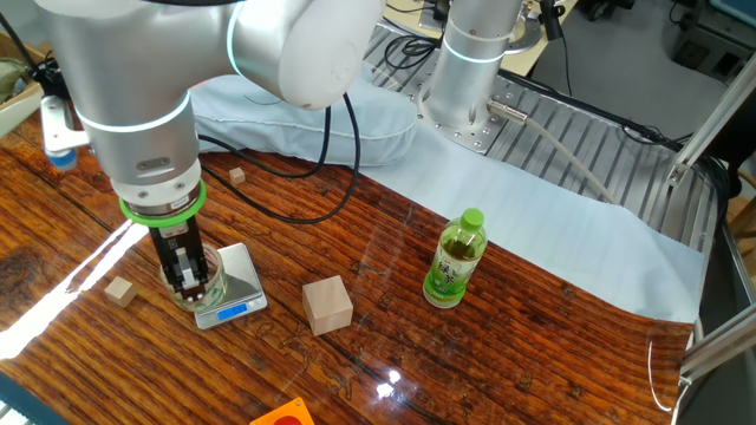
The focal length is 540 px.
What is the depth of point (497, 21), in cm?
95.0
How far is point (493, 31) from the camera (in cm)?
96.5
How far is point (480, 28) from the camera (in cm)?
96.3
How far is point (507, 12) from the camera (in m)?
0.939
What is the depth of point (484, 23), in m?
0.952
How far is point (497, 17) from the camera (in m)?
0.943
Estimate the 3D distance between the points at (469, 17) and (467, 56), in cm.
7.8
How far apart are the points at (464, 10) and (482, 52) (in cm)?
8.6
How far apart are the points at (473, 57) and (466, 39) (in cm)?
3.8
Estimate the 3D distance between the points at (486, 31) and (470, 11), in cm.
4.5
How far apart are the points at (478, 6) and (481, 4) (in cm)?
0.6
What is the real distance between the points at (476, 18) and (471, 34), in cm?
3.3
